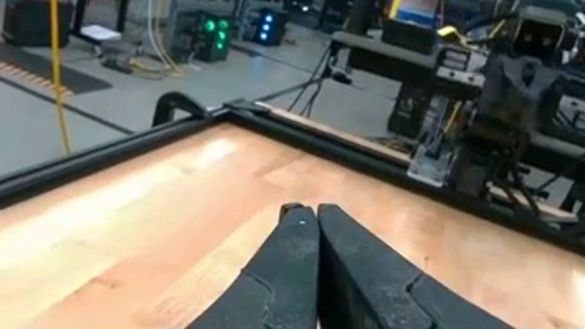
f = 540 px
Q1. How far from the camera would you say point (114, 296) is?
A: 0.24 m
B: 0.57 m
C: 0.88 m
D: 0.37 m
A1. D

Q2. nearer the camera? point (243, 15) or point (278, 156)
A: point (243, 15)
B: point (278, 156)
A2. B

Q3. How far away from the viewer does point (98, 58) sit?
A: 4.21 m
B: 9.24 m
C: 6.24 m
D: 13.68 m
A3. A

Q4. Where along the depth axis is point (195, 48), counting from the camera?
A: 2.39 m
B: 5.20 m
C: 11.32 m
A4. B

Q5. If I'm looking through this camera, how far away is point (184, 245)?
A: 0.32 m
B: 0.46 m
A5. B

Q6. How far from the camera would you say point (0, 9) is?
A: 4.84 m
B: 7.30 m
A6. A

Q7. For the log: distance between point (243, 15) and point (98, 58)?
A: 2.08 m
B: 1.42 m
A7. A

